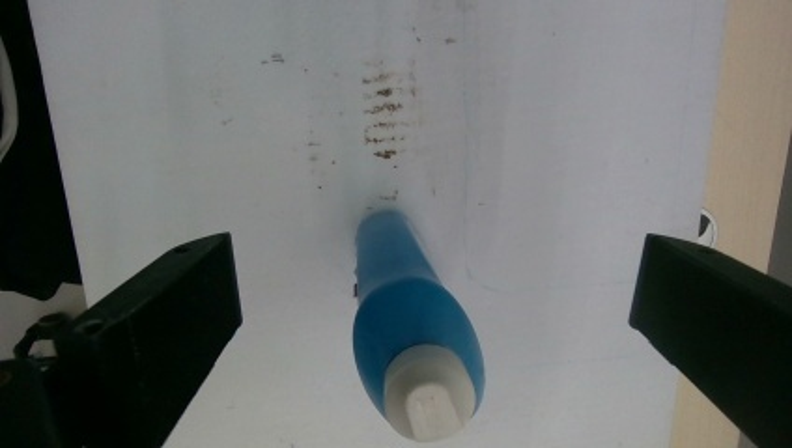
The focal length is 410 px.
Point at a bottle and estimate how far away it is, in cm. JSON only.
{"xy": [411, 318], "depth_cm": 15.9}
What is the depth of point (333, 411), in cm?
35.2
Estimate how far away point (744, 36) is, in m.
0.317
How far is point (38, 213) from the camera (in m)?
0.347
